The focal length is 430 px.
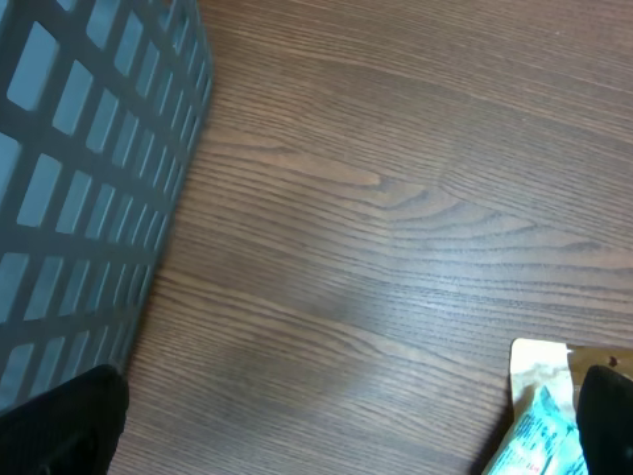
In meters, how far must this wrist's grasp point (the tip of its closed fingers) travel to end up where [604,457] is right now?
0.053

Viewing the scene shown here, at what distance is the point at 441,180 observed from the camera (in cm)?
34.8

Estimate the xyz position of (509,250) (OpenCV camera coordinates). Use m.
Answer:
(0.158, 0.010, 0.338)

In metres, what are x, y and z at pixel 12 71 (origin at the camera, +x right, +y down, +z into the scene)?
(-0.098, -0.053, 0.144)

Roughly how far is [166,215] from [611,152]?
14.44 inches

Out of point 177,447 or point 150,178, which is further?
point 177,447

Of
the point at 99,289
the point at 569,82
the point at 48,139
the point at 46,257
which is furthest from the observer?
the point at 569,82

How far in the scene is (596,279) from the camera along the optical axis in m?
0.333

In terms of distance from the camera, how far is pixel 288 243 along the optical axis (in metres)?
0.345

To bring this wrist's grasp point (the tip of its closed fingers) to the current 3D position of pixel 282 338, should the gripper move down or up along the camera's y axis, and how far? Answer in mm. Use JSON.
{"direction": "down", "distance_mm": 45}

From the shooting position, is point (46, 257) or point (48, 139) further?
point (46, 257)

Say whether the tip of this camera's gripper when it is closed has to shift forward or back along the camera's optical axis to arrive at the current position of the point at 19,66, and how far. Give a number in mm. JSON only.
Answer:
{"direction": "forward", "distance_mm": 52}

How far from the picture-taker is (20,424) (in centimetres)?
6.9

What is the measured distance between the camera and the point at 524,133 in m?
0.350

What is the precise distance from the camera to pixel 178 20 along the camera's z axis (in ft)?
0.830

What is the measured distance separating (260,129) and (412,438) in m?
0.273

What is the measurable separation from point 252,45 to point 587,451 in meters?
0.369

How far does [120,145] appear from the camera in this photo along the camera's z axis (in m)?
0.227

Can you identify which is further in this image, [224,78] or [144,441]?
[224,78]

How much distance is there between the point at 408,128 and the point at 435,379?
0.204 metres

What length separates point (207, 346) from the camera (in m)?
0.338

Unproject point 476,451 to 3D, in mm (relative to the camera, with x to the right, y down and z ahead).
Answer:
(123, 165, 319)

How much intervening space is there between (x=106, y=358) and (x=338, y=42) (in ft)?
0.988

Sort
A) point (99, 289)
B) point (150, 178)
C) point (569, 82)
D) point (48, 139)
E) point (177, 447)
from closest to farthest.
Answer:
1. point (48, 139)
2. point (99, 289)
3. point (150, 178)
4. point (177, 447)
5. point (569, 82)

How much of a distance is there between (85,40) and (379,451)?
12.43 inches

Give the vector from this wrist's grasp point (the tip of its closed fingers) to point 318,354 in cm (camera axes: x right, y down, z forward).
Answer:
(-0.4, 5.7, 23.9)

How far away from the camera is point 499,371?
326mm
